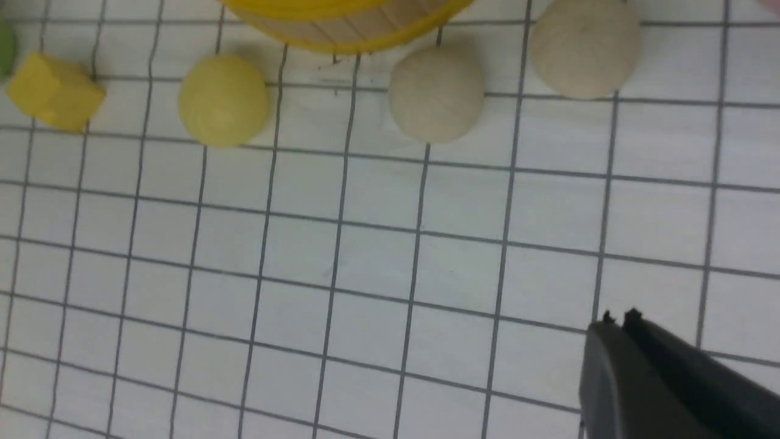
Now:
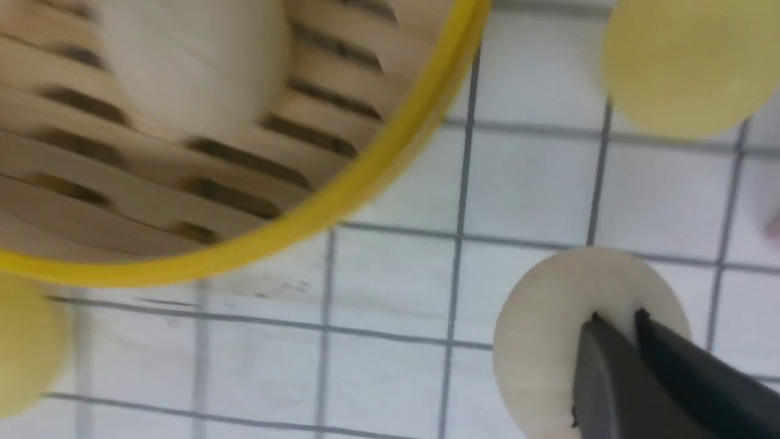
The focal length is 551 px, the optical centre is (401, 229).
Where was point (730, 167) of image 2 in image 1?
out of view
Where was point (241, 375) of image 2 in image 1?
[377, 129]
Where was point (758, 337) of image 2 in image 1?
[754, 86]
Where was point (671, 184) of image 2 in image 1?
out of view
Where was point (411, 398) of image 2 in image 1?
[490, 142]
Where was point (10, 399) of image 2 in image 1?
[241, 127]
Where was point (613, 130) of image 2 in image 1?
out of view
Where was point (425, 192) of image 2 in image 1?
out of view
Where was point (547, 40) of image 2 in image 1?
out of view
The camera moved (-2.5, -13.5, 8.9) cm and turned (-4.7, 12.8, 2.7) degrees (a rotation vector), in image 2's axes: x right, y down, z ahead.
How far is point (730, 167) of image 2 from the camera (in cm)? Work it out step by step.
Same point in image 1: out of view, so can't triangulate
Depth ≈ 19.0 cm
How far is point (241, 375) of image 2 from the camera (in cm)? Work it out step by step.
Same point in image 1: (377, 129)
Lens distortion: small
Without the rotation = (377, 129) rotated by (4.7, -12.8, -2.7) degrees = (242, 81)
Parallax in y = 81 − 375 = -294 px
Pixels from centre = 81 − 229 = -148 px
Depth = (focal length × move down − pixels from centre × move ahead) ÷ parallax = (551 × (-13.5) − (-148) × 8.9) ÷ (-294) = (-7438.5 − (-1317.2)) ÷ (-294) = -6121.3 ÷ (-294) = 20.8 cm
